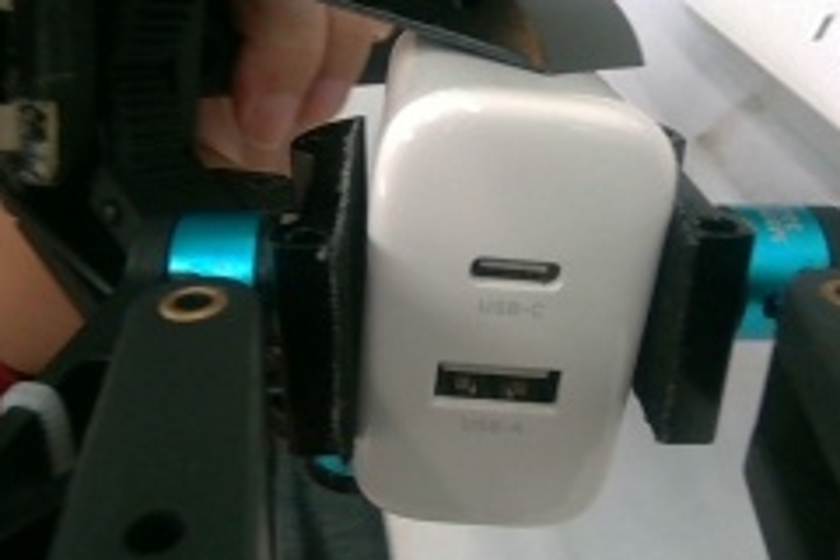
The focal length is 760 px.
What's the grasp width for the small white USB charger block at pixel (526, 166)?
3.4 centimetres
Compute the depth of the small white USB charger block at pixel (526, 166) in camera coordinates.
8.5 centimetres
